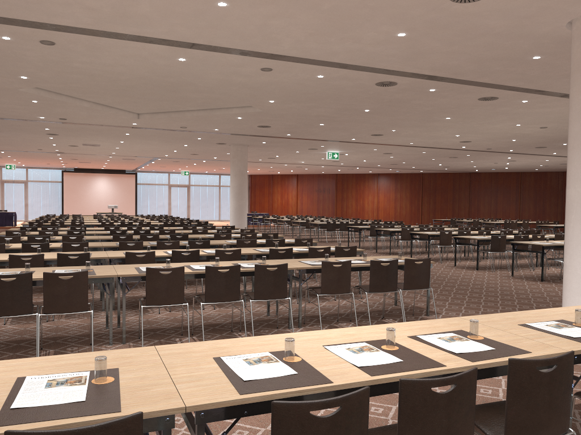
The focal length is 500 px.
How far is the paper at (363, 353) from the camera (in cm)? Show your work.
Opposite edges: (324, 346), (402, 361)
True size: about 45.1 cm
Apparent size = sqrt((402 - 324)^2 + (361 - 346)^2) = 79 px
Depth = focal length * true size / apparent size = 500 * 45.1 / 79 = 285.4 cm
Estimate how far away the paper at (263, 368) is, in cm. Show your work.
Opposite edges: (220, 357), (297, 372)
True size: about 41.0 cm
Apparent size = sqrt((297 - 220)^2 + (372 - 357)^2) = 78 px
Depth = focal length * true size / apparent size = 500 * 41.0 / 78 = 262.8 cm
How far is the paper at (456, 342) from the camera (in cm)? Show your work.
Opposite edges: (418, 335), (494, 349)
True size: about 48.2 cm
Apparent size = sqrt((494 - 418)^2 + (349 - 335)^2) = 77 px
Depth = focal length * true size / apparent size = 500 * 48.2 / 77 = 313.0 cm
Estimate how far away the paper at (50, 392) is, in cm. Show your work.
Opposite edges: (10, 408), (89, 372)
True size: about 39.4 cm
Apparent size = sqrt((89 - 10)^2 + (408 - 372)^2) = 87 px
Depth = focal length * true size / apparent size = 500 * 39.4 / 87 = 226.4 cm
